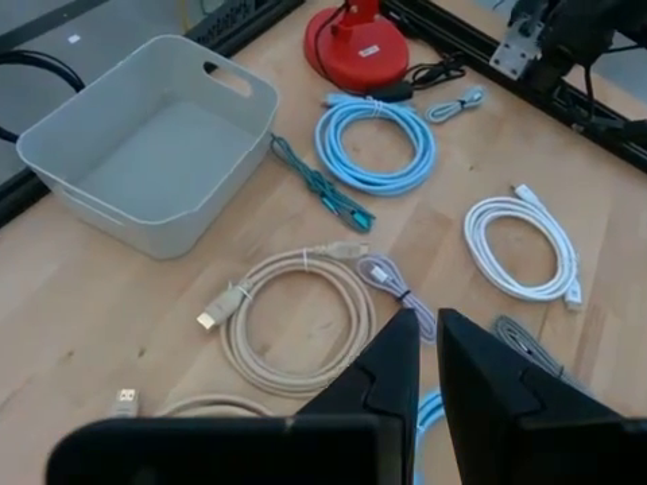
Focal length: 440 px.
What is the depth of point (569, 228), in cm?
57.4
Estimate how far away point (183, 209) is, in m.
0.43
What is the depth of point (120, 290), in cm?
38.4
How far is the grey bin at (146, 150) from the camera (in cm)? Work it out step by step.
Physical size ~ 20.6 cm
Edge pixels: (84, 219), (217, 55)
Size in pixels = sqrt((217 - 84)**2 + (219 - 55)**2) = 211 px
Distance = focal length * physical size / size in pixels = 440 * 20.6 / 211 = 43.0 cm
